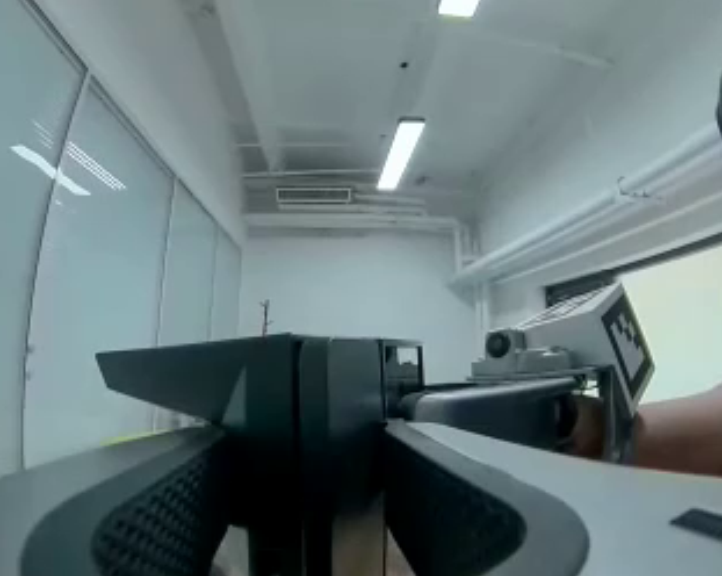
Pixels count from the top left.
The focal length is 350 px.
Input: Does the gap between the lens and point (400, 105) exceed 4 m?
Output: No
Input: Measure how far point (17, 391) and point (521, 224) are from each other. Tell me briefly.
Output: About 3.83 m apart.
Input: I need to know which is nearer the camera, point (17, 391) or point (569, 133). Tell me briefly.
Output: Point (17, 391) is in front.
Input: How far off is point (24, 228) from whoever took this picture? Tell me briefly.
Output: Its depth is about 0.86 m.
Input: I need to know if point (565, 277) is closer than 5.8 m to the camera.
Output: Yes
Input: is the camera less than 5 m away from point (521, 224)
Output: Yes
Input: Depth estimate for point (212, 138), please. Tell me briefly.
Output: The camera is 2.69 m from point (212, 138).
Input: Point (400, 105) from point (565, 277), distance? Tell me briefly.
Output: roughly 2.19 m
